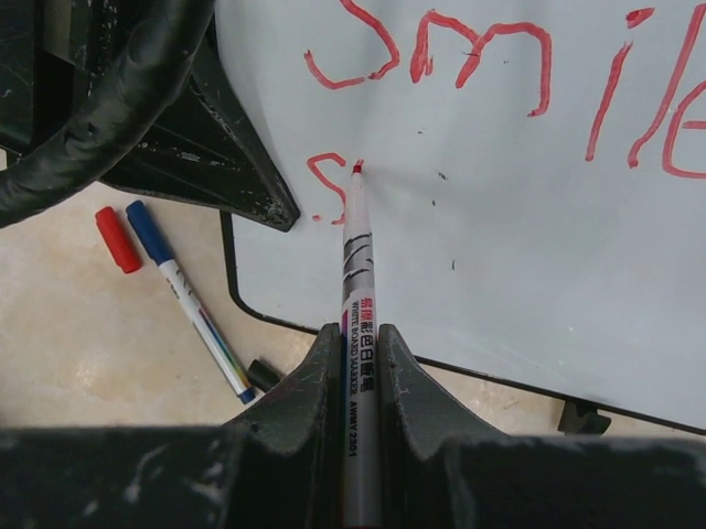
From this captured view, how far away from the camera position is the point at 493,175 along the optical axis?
177 millimetres

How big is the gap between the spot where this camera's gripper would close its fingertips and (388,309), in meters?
0.099

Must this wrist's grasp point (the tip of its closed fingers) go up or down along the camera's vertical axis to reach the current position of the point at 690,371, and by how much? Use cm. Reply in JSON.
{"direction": "down", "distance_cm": 3.0}

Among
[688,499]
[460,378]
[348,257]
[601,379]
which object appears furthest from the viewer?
[460,378]

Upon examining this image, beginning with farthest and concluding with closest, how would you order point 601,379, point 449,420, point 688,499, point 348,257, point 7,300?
point 7,300, point 601,379, point 348,257, point 449,420, point 688,499

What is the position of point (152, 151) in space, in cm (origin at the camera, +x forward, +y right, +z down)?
(18.0, -7.4, -4.2)

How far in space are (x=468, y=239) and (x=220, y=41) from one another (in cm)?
12.0

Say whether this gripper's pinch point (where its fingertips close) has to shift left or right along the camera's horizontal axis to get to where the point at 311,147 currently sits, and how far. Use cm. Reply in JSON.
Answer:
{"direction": "left", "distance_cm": 2.0}

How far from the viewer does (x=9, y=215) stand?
0.275 ft

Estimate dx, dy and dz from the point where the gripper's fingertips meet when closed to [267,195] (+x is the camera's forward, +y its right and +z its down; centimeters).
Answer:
(5.0, -3.9, -5.0)

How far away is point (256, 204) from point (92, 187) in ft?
0.546

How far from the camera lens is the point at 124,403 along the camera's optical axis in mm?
306

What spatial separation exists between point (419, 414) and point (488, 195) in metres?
0.125

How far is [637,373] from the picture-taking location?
228 millimetres

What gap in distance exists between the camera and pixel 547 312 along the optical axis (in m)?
0.216

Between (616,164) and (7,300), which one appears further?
(7,300)

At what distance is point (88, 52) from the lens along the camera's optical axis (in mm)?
140

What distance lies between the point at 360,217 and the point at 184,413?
0.208 meters

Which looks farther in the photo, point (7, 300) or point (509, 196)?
point (7, 300)

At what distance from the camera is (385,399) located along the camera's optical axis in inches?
3.41

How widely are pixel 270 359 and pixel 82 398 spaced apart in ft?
0.404

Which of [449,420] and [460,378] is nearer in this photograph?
[449,420]

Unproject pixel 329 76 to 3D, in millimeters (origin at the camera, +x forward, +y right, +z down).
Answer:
(166, -8, -65)

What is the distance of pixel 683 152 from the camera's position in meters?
0.149

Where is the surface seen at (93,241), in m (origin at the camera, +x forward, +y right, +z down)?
(0.309, -0.164, -0.014)

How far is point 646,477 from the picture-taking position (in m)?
0.032

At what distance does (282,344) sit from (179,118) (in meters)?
0.166
